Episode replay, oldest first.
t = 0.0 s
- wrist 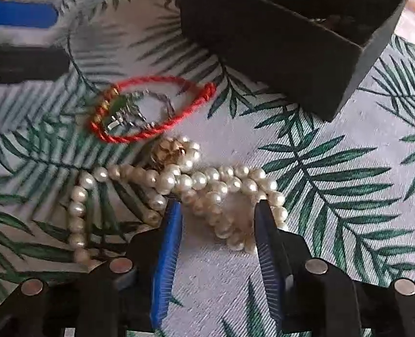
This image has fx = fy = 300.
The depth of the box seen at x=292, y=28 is 136 millimetres.
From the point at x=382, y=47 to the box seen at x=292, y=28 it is 100 millimetres.
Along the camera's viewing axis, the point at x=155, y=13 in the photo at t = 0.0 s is 229 millimetres out.
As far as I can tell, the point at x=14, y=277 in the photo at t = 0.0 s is 117 millimetres from the camera.
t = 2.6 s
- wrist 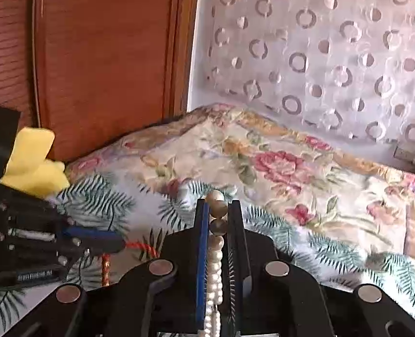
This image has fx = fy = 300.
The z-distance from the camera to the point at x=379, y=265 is 702 millimetres.
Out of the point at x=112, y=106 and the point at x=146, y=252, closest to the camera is the point at x=146, y=252.
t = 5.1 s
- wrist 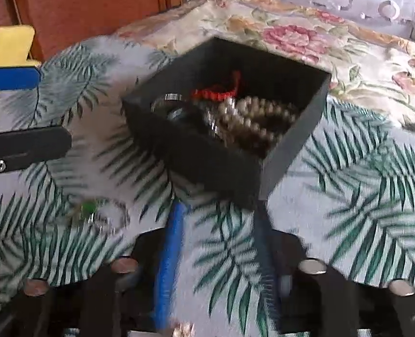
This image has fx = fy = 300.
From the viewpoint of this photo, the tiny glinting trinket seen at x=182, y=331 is 160 millimetres away.
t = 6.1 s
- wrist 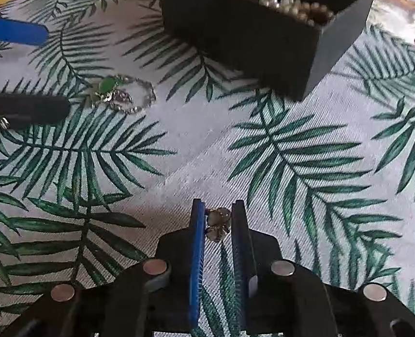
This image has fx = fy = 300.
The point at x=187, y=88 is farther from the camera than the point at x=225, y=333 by 76 millimetres.
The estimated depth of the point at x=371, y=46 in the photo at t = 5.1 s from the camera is 973 millimetres.
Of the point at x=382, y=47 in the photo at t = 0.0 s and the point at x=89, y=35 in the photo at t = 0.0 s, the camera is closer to the point at x=382, y=47 in the photo at t = 0.0 s.
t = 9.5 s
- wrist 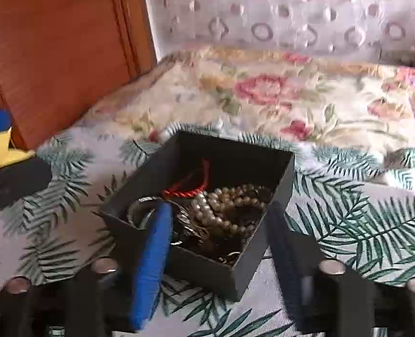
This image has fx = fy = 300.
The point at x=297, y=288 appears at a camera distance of 76 millimetres.
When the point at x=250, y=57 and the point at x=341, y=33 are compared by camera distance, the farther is the point at x=341, y=33.
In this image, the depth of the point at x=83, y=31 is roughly 1030 millimetres.
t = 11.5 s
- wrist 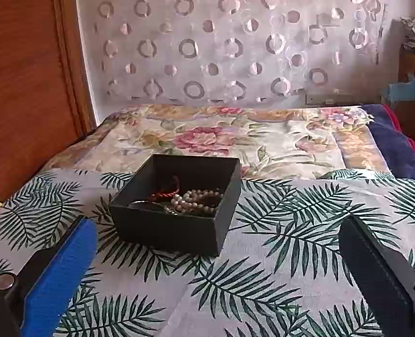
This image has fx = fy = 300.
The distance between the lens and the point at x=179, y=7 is 1915 millimetres.
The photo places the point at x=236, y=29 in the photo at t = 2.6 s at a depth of 2089 millimetres.
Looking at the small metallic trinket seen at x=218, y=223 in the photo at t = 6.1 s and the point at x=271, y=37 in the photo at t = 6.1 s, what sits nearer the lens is the small metallic trinket seen at x=218, y=223 in the photo at t = 6.1 s.
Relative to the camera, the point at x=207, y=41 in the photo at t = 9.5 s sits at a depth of 2111 millimetres.
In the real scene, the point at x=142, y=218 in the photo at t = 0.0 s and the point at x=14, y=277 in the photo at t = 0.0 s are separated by 75 millimetres, point to point.
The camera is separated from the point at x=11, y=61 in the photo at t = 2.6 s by 758 millimetres.
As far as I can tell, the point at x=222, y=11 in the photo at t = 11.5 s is 1888 millimetres from the camera.
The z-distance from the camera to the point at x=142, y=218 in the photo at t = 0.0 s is 136 millimetres.
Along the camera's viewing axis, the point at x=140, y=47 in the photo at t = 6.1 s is 214 millimetres out.
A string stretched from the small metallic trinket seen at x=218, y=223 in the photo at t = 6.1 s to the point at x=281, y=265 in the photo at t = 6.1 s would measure 49 millimetres.
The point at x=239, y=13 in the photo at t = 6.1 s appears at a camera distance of 158 millimetres.
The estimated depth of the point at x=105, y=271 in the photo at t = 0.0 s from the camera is 78 millimetres.
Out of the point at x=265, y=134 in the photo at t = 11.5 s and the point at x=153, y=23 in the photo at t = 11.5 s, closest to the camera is the point at x=265, y=134 in the photo at t = 11.5 s.
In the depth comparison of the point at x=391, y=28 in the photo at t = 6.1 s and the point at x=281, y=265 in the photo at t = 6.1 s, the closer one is the point at x=281, y=265 in the photo at t = 6.1 s.
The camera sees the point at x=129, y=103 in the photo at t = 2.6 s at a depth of 1275 millimetres.
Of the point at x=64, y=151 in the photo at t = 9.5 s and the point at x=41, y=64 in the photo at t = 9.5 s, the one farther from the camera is the point at x=41, y=64 in the photo at t = 9.5 s.
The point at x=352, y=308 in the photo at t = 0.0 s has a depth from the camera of 62 millimetres.
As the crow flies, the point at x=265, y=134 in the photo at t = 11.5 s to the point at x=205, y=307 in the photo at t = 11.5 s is 1060 millimetres.
